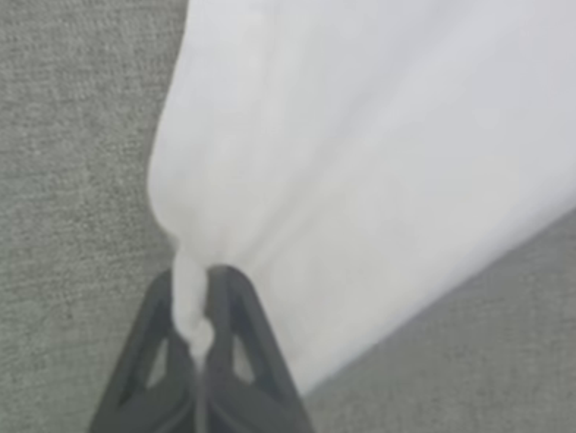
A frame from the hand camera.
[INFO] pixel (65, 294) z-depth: 142 mm
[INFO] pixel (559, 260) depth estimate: 171 mm
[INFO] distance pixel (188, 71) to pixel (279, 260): 43 mm
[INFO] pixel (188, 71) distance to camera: 148 mm
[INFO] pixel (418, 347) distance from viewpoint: 163 mm
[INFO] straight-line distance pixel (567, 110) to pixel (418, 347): 60 mm
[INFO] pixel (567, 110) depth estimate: 158 mm
